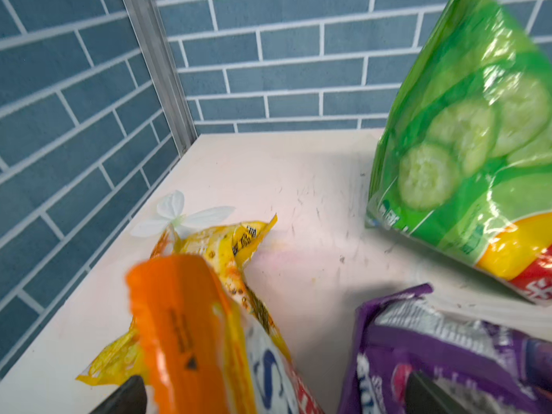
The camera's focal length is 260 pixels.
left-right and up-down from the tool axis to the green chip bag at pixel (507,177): right by 0.13 metres, up by 0.04 metres
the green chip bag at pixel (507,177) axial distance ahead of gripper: 0.08 metres
